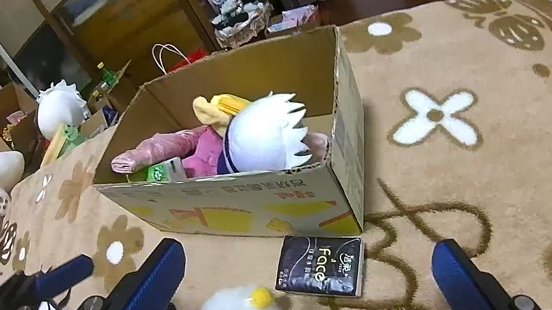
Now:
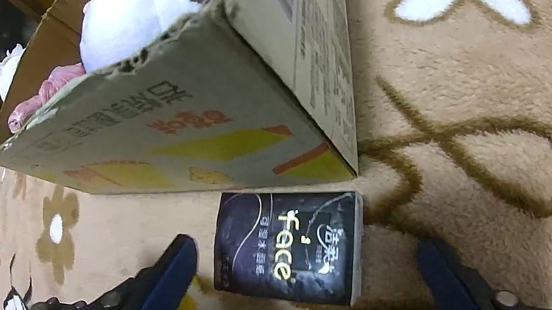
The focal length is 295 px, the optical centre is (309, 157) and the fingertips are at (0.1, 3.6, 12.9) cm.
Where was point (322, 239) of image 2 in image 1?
[342, 260]
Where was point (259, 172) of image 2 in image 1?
[310, 225]
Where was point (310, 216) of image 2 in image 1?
[336, 249]
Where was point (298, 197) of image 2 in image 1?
[329, 239]
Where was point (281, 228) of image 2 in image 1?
[320, 254]
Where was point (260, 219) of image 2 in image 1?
[308, 250]
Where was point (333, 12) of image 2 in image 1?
[357, 141]
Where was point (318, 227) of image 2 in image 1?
[340, 254]
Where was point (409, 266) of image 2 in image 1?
[388, 280]
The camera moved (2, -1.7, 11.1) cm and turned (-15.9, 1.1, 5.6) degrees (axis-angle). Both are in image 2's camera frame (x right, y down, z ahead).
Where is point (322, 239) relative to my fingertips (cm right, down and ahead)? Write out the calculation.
Same point in image 1: (342, 260)
Lens distortion: too large to triangulate
Estimated depth ≈ 11.1 cm
Right of the camera = (x − centre x) × depth / focal length = (322 − 309) × 11.1 / 295 = 0.5 cm
Down from the camera = (y − centre y) × depth / focal length = (239 − 157) × 11.1 / 295 = 3.1 cm
Offset = (right, down, depth) − fingertips = (0.5, 3.1, 11.1) − (0.1, 3.6, 12.9) = (0.4, -0.5, -1.8) cm
Between the fingers? yes
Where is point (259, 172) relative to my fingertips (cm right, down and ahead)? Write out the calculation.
Same point in image 1: (310, 225)
Lens distortion: small
With the camera's turn undone = (310, 225) rotated by (15.9, -1.1, -5.6) degrees = (307, 142)
Parallax in x = 307 − 259 = 48 px
Pixels from centre = 307 − 309 = -2 px
Depth = (focal length × move right − pixels from centre × move ahead) / parallax = (295 × 2 − (-2) × 11.1) / 48 = (590 − (-22.2)) / 48 = 612.2 / 48 = 12.8 cm
Right of the camera = (x − centre x) × depth / focal length = (259 − 309) × 12.8 / 295 = -2.2 cm
Down from the camera = (y − centre y) × depth / focal length = (172 − 157) × 12.8 / 295 = 0.7 cm
Offset = (right, down, depth) − fingertips = (-2.2, 0.7, 12.8) − (0.1, 3.6, 12.9) = (-2.3, -2.9, -0.1) cm
Between the fingers? no
